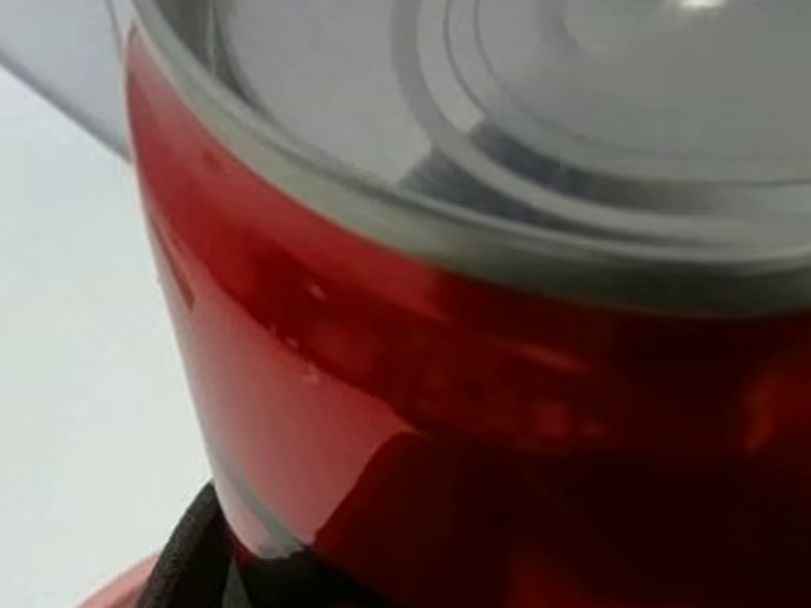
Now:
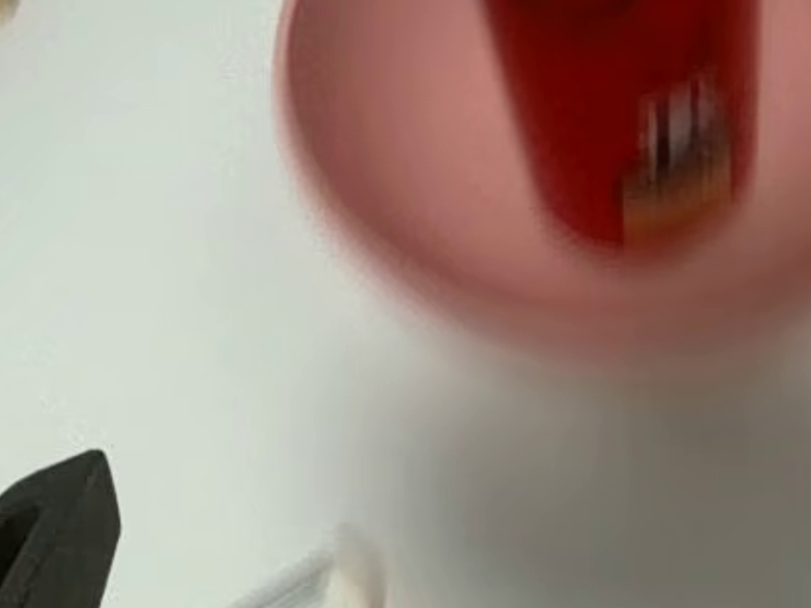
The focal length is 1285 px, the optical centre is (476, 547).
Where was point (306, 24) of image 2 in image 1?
out of view
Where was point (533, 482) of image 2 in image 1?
out of view
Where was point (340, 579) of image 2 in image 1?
out of view
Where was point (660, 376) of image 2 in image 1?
out of view
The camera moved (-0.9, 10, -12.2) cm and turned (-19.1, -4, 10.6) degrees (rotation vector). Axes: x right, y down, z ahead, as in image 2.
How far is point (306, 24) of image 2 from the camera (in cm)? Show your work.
Same point in image 1: out of view, so can't triangulate
Depth ≈ 28.7 cm
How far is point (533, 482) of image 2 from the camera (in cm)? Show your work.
Same point in image 1: out of view, so can't triangulate
Depth ≈ 32.5 cm
